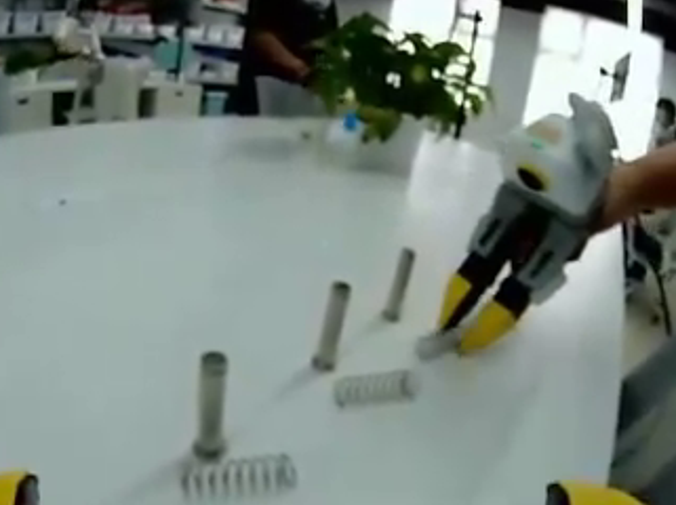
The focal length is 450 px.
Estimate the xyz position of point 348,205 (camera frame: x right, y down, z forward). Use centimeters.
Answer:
(1.5, -6.8, 64.2)

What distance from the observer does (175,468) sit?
0.184m

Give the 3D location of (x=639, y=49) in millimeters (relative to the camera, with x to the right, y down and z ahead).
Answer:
(3161, -2139, 3512)

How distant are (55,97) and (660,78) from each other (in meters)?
5.277

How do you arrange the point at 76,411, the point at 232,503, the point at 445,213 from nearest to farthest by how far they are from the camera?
1. the point at 232,503
2. the point at 76,411
3. the point at 445,213

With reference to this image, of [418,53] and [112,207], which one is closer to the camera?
[112,207]

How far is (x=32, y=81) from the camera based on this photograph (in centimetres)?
252.1

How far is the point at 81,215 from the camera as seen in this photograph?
1.445 feet

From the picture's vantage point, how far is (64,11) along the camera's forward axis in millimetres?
3679

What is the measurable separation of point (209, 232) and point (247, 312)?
0.159m

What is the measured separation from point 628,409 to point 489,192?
2.251 ft

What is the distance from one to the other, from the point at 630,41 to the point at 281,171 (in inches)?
183.74

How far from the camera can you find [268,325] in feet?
1.037

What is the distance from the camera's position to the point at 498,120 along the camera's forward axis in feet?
15.561

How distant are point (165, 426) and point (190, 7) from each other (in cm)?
415.2

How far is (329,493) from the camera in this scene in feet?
0.626

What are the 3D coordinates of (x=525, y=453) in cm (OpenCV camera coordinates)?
(11.6, 11.9, 23.4)

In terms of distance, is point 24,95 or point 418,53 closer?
point 418,53

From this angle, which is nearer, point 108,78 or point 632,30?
point 108,78

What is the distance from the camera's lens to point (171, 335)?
281mm

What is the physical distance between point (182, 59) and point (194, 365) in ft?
13.483

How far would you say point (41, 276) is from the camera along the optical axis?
311 mm

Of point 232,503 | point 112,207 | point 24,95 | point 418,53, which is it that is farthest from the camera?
point 24,95
